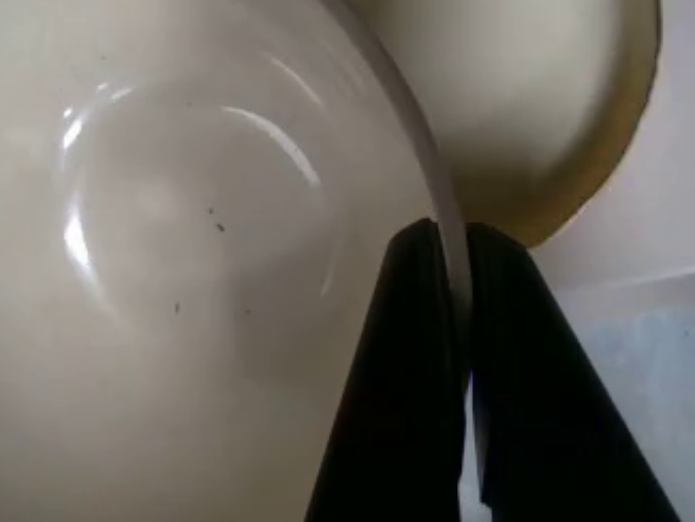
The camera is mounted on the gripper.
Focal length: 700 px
Query: Point <336, 206> from point <60, 294>, distance (centimetres)? Return JSON.
Result: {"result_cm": 7.5}
Query: Which is closer: point <60, 294>, point <268, 26>? Return JSON.
Result: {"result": "point <268, 26>"}
Query: Tell me how far into the scene point <24, 369> sits, measured from the camera. Answer in centimetres. Return JSON.
Result: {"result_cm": 17.7}
Query: Can you tell how far point <50, 458> is from the camera (centimetres)? Return JSON.
Result: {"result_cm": 17.3}
Query: Estimate depth: point <336, 206>. Answer in centimetres. Return JSON.
Result: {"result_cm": 16.3}
Query: Estimate the camera's range to point <142, 501>. Answer in centimetres. Return JSON.
Result: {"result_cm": 17.0}
Query: Check whether the distance from the camera to point <283, 458> is below 9 centimeters. Return JSON.
Result: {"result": false}
